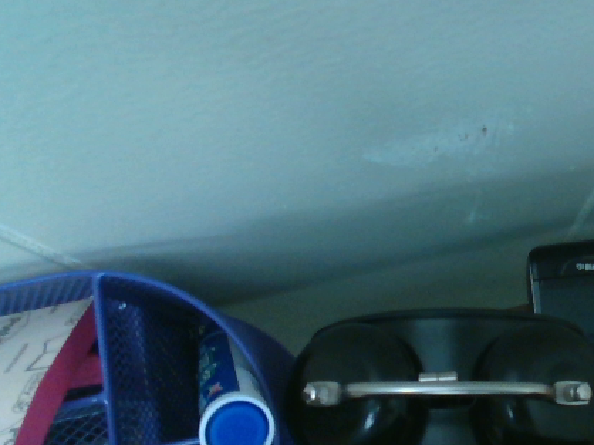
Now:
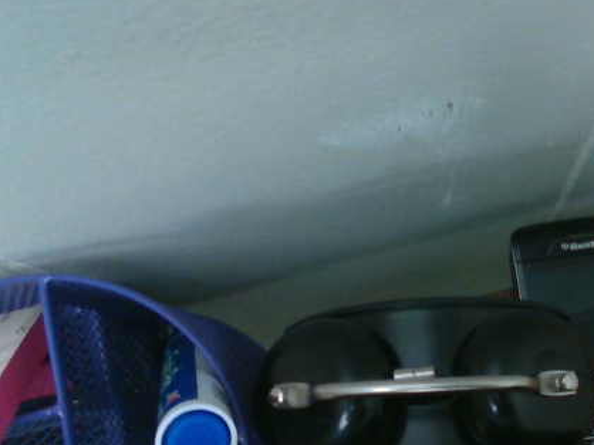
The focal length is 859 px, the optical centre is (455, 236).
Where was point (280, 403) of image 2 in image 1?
[312, 399]
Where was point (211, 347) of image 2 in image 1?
[248, 345]
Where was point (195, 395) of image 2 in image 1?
[237, 388]
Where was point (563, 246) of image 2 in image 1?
[578, 266]
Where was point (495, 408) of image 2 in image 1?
[511, 414]
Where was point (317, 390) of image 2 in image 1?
[348, 388]
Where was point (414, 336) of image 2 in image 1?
[438, 343]
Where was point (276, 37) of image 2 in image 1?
[335, 64]
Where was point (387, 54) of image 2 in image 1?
[431, 82]
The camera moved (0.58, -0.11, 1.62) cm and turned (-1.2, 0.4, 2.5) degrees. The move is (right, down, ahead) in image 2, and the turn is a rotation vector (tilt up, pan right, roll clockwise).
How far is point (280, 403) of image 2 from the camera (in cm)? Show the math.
In image 1: (312, 399)
Lens distortion: small
Without the rotation = (312, 399) rotated by (1.2, -0.4, -2.5) degrees = (313, 387)
Parallax in x = 313 − 280 = 33 px
Pixels from centre = 313 − 455 = -142 px
Depth = (focal length × move right − pixels from centre × move ahead) ÷ parallax = (859 × 0.58 − (-142) × 1.62) ÷ 33 = (498.22 − (-230.04)) ÷ 33 = 728.26 ÷ 33 = 22.1 cm
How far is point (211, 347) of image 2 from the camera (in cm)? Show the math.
In image 1: (248, 345)
Lens distortion: small
Without the rotation = (248, 345) rotated by (1.2, -0.4, -2.5) degrees = (247, 336)
Parallax in x = 247 − 211 = 36 px
Pixels from centre = 247 − 455 = -208 px
Depth = (focal length × move right − pixels from centre × move ahead) ÷ parallax = (859 × 0.58 − (-208) × 1.62) ÷ 36 = (498.22 − (-336.96)) ÷ 36 = 835.18 ÷ 36 = 23.2 cm
